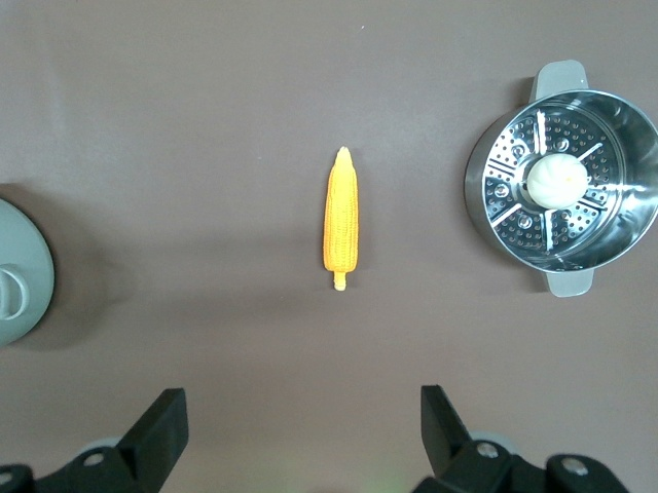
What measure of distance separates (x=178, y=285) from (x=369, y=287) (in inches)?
11.92

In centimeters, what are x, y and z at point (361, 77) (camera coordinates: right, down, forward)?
(4.3, -24.6, 57.0)

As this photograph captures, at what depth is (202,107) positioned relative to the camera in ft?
1.91

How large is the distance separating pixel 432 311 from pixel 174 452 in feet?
1.75

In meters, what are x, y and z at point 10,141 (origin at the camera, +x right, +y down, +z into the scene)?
(-0.487, -0.163, 0.598)

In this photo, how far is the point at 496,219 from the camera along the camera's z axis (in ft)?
1.96

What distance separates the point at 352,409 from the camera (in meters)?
0.66

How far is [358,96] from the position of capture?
57.5cm

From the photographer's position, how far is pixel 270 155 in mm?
593

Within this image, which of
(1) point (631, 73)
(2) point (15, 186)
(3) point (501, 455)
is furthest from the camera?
(2) point (15, 186)

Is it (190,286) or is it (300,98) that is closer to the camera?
(300,98)

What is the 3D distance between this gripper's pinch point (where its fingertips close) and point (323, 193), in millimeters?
459

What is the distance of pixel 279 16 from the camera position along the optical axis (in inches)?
22.01

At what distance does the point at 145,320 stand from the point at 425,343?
1.485 ft

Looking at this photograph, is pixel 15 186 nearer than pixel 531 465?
No

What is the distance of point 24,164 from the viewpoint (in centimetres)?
60.4

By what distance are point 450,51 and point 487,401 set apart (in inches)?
21.46

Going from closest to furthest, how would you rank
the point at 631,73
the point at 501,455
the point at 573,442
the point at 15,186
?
the point at 501,455
the point at 631,73
the point at 15,186
the point at 573,442

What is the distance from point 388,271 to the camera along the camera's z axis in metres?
0.62

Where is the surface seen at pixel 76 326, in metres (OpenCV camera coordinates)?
(-0.417, 0.128, 0.646)

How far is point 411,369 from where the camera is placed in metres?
0.64

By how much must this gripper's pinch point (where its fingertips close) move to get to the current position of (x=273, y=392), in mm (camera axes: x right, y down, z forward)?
(-84, 180, 493)

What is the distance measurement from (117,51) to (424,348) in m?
0.64

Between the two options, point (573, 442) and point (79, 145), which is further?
point (573, 442)

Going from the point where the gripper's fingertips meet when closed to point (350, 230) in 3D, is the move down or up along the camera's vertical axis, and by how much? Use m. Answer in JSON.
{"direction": "up", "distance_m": 0.085}

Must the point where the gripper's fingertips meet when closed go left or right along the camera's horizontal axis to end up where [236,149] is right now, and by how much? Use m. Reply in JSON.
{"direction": "left", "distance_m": 0.130}

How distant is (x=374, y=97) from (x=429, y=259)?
0.26 metres
